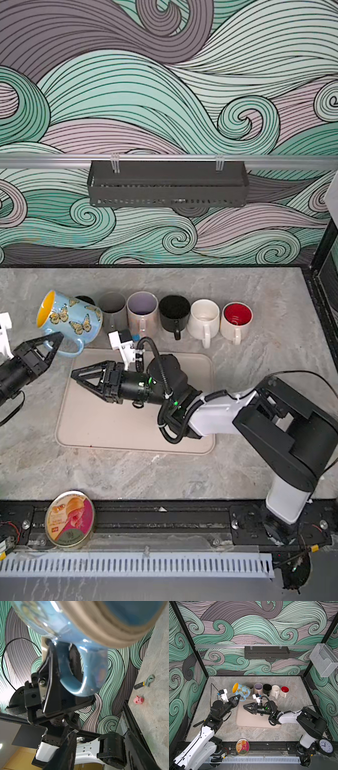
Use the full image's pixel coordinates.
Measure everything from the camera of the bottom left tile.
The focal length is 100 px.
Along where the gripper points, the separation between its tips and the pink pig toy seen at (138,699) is 0.29 m.
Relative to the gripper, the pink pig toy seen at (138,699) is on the right.
